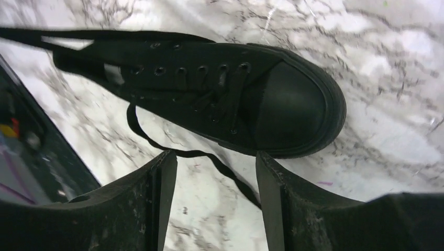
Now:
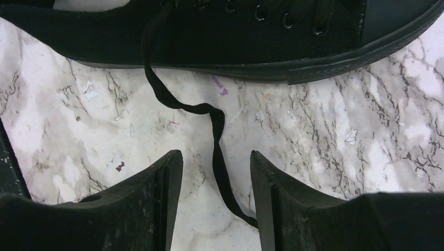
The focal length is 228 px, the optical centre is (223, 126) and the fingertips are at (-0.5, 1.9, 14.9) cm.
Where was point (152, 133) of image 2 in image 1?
[189, 178]
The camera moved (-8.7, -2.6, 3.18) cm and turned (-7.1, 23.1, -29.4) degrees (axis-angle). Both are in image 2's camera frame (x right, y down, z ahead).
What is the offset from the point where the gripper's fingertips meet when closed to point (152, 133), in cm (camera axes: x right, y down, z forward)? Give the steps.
In image 1: (189, 178)
Lens distortion: small
Without the rotation = (189, 178) rotated by (7.1, -23.1, 29.4) degrees = (70, 103)
Parallax in x = 70 - 152 = -82 px
Pixels from centre = 70 - 223 = -153 px
Depth = (focal length · move right - pixels from centre · move ahead) / parallax = (228 · (-8.7) - (-153) · 3.18) / (-82) = (-1983.6 - (-486.54)) / (-82) = -1497.06 / (-82) = 18.3 cm
Right of the camera = (x - centre x) · depth / focal length = (152 - 223) · 18.3 / 228 = -5.7 cm
Down from the camera = (y - centre y) · depth / focal length = (133 - 126) · 18.3 / 228 = 0.6 cm
From the fingertips = (right, down, depth) - fingertips = (-5.7, 0.6, 18.3) - (-0.5, 1.9, 14.9) = (-5.2, -1.3, 3.4) cm
If I closed now, would that point be between the fingertips? no
